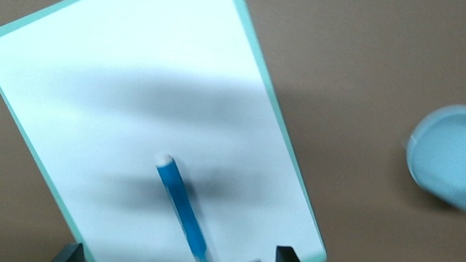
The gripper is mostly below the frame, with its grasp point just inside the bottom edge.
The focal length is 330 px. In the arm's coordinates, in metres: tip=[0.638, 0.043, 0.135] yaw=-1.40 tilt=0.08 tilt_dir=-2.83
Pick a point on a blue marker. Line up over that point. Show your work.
Blue marker: pixel (167, 168)
Going straight down, the gripper lands at: (189, 171)
Gap right in the image ≈ -0.019 m
Gap up in the image ≈ 0.007 m
Image right, in the arm's axes = (cos(yaw), sin(yaw)) = (cos(-1.40), sin(-1.40)) = (0.170, -0.985)
Image up, in the arm's axes = (-sin(yaw), cos(yaw)) = (0.985, 0.170)
Move = gap right * image right + gap up * image up = -0.019 * (0.170, -0.985) + 0.007 * (0.985, 0.170) = (0.004, 0.020) m
Target = tip + move = (0.638, 0.043) + (0.004, 0.020) = (0.642, 0.063) m
Length of the move = sqrt(0.004^2 + 0.020^2) = 0.02040 m
Lined up before the move (within 0.02 m)? 0.02040 >= 0.02, so no
